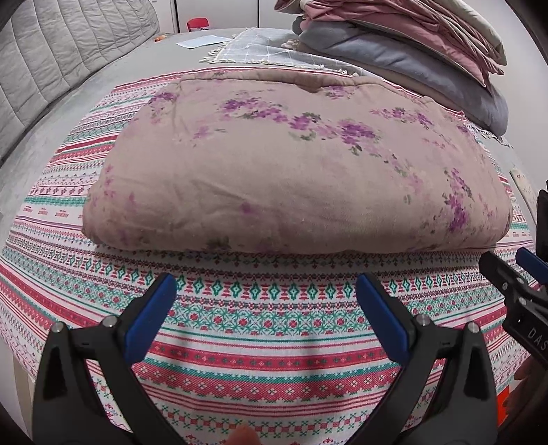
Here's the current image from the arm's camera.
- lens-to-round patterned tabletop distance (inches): no round patterned tabletop in this image
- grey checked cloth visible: yes
